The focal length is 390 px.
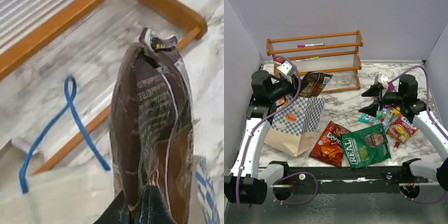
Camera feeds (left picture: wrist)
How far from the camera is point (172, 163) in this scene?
0.17m

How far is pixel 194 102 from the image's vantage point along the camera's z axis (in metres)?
0.53

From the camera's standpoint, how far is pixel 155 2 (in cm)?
59.9

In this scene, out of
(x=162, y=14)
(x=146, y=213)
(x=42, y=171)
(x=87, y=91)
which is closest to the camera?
(x=146, y=213)

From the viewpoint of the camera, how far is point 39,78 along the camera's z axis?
572 mm

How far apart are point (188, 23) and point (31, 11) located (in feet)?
0.80

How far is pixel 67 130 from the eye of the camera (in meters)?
0.52

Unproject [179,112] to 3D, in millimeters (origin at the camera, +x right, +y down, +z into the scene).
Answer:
(30, 1, 170)

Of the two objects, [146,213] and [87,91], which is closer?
[146,213]

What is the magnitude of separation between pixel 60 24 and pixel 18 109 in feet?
0.60

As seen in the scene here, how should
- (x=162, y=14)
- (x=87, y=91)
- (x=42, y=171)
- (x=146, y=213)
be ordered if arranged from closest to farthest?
(x=146, y=213) < (x=42, y=171) < (x=87, y=91) < (x=162, y=14)

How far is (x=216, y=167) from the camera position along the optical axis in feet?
1.55

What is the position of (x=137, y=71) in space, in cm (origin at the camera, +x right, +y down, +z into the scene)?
(1.0, -1.5, 14.6)

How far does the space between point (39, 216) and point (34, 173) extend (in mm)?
78

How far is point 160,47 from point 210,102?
0.38 meters

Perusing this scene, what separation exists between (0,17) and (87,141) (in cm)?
17.5

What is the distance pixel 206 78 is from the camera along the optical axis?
545 millimetres

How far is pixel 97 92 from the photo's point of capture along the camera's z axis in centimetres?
55.1

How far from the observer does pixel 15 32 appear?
416mm

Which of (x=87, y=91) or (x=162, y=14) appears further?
(x=162, y=14)

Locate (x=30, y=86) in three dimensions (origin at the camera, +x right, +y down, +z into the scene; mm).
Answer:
(-114, -35, 567)

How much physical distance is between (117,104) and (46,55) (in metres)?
0.47
